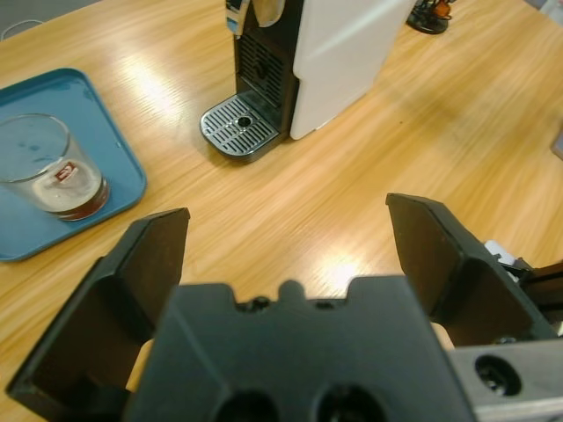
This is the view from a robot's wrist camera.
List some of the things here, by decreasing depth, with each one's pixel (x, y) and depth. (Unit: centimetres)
blue tray: [68, 95], 33.7 cm
white coffee machine: [300, 64], 24.6 cm
clear drinking glass: [26, 131], 22.3 cm

